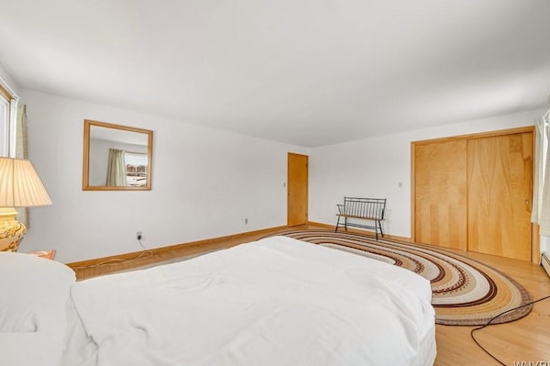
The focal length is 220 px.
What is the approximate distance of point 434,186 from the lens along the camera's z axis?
13.2ft

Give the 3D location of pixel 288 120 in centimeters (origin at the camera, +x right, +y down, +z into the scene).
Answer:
(22, -104, 365)

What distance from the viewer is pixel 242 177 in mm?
4659

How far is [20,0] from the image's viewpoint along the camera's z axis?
132 centimetres

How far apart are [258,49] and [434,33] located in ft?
4.19

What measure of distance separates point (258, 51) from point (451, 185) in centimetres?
399

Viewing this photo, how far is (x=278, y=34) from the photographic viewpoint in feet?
5.19

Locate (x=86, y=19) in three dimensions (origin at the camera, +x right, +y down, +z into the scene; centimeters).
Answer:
(-126, -109, 146)

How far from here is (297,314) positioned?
0.91m

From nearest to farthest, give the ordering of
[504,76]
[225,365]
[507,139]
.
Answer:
[225,365], [504,76], [507,139]

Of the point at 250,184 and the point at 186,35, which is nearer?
the point at 186,35

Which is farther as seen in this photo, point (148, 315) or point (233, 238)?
point (233, 238)

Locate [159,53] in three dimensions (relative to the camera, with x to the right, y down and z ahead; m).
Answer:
(-0.97, -1.08, 1.83)

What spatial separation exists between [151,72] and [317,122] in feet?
8.19

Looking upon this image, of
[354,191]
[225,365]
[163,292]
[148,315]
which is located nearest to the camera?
[225,365]

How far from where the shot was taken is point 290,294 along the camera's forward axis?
1088 mm

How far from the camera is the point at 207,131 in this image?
408 centimetres

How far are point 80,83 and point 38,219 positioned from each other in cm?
173

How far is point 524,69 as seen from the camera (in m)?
2.03

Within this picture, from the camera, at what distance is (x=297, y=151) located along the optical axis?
229 inches

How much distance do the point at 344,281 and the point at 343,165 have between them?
4404mm

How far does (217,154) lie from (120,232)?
1988mm
